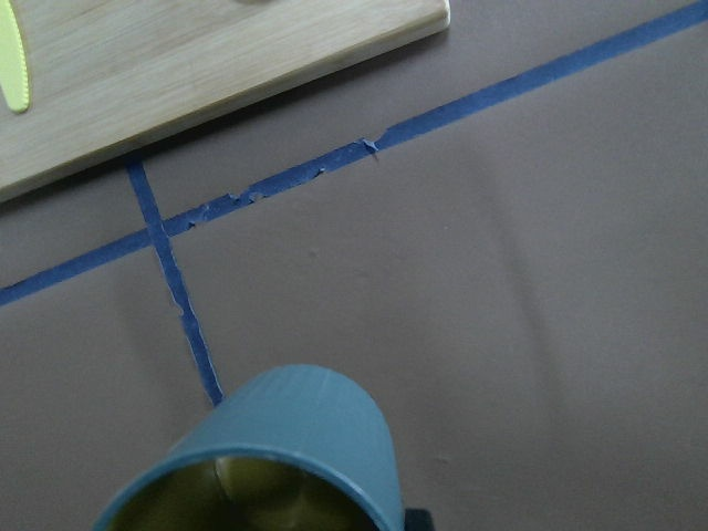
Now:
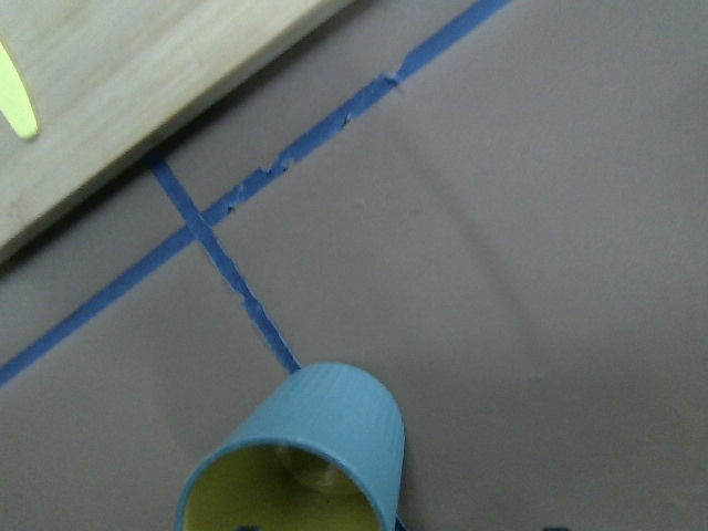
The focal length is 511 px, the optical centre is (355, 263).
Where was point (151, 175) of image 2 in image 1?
[125, 174]
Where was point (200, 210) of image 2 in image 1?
[163, 219]
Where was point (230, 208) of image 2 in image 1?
[192, 224]
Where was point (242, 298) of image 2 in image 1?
[181, 311]
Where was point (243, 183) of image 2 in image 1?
[210, 204]
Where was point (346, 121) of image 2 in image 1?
[320, 172]
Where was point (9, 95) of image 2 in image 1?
[9, 67]
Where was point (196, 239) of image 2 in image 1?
[152, 244]
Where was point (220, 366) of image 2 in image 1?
[144, 371]
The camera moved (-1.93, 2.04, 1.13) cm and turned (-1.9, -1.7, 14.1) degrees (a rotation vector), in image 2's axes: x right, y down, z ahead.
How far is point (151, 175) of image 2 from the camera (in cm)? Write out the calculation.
In image 1: (125, 174)
Lens distortion: small
Without the rotation = (125, 174) rotated by (1.9, 1.7, -14.1) degrees = (125, 214)
Parallax in y = 214 - 175 = 39 px
Pixels from centre = 214 - 263 = -49 px
Depth = (focal length · move down - pixels from centre · move ahead) / parallax = (511 · 2.04 - (-49) · 1.13) / 39 = (1042.44 - (-55.37)) / 39 = 1097.81 / 39 = 28.1 cm
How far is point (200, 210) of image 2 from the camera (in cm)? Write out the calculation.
In image 1: (163, 219)
Lens distortion: small
Without the rotation = (163, 219) rotated by (1.9, 1.7, -14.1) degrees = (173, 249)
Parallax in y = 249 - 210 = 39 px
Pixels from centre = 249 - 263 = -14 px
Depth = (focal length · move down - pixels from centre · move ahead) / parallax = (511 · 2.04 - (-14) · 1.13) / 39 = (1042.44 - (-15.82)) / 39 = 1058.26 / 39 = 27.1 cm
